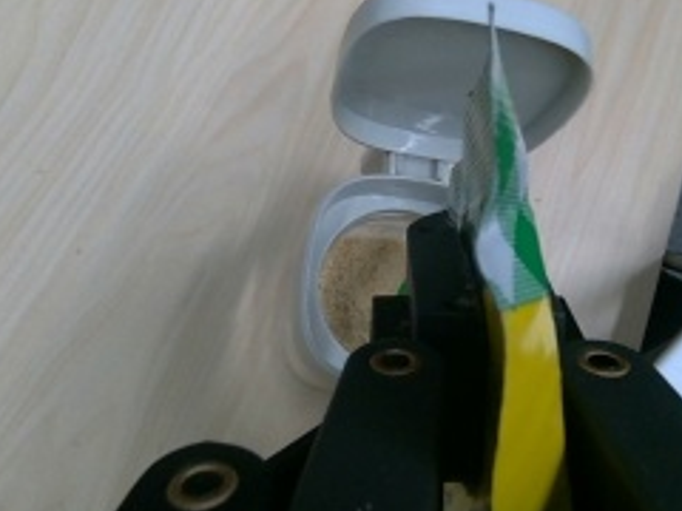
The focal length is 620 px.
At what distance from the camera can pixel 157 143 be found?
1.051 feet

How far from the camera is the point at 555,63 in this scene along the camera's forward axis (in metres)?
0.177

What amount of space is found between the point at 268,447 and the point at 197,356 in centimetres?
5.3

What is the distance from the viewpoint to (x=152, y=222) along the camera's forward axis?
0.311 metres

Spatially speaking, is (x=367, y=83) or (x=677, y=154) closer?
(x=367, y=83)

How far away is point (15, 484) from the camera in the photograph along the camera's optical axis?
279 millimetres

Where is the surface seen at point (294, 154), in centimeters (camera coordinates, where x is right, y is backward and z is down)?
(-2.4, -32.9, -5.4)

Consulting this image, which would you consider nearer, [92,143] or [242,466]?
[242,466]

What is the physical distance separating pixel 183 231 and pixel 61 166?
66mm

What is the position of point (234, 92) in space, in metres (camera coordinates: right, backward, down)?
(-0.056, -0.332, -0.087)

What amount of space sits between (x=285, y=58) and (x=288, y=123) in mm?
39

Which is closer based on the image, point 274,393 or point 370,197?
point 370,197

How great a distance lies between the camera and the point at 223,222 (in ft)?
1.034

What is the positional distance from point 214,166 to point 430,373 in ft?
0.872

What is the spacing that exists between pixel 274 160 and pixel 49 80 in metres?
0.117

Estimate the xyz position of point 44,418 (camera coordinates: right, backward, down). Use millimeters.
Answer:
(-128, -285, 70)

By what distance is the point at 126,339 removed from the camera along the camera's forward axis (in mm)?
297

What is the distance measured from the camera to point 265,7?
0.346m

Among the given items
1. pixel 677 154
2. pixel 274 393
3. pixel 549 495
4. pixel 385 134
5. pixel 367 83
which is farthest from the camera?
pixel 677 154

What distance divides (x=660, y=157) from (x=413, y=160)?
218 millimetres

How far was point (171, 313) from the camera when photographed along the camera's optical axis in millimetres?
302

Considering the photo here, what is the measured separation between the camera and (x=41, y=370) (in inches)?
11.41

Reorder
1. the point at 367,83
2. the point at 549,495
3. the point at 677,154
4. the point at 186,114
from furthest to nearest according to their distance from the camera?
1. the point at 677,154
2. the point at 186,114
3. the point at 367,83
4. the point at 549,495
